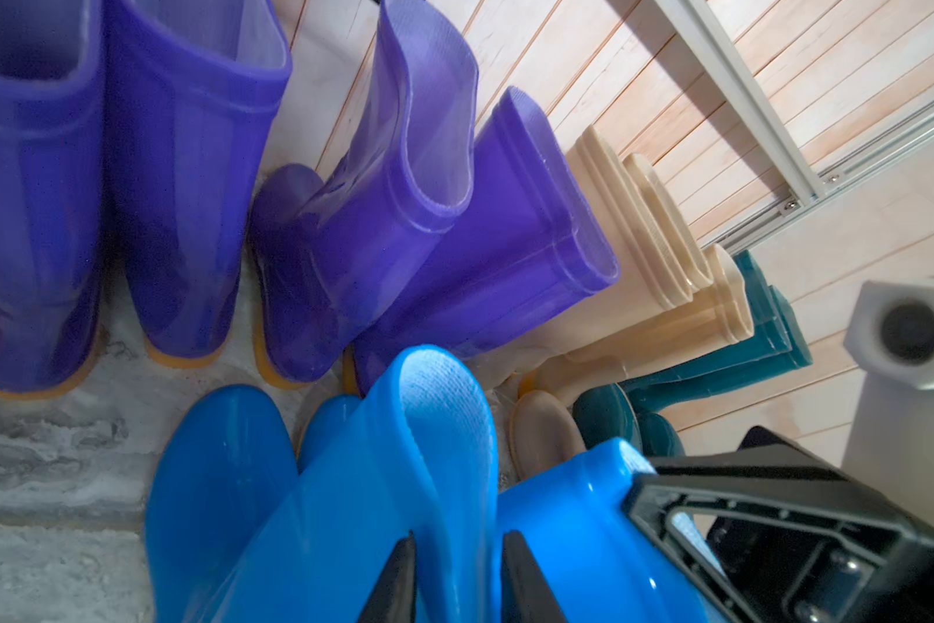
Query: If a flashlight at the purple rubber boot at column 9, row 203 were aimed straight at the purple rain boot at column 343, row 237, which way across the photo would its beam point, right or left?
Result: right
Query: If you reflected this image in a mirror held along its bottom edge, would the reflection show the purple rubber boot at column 9, row 203 to the right or left of the purple rain boot at column 343, row 237?
Result: left
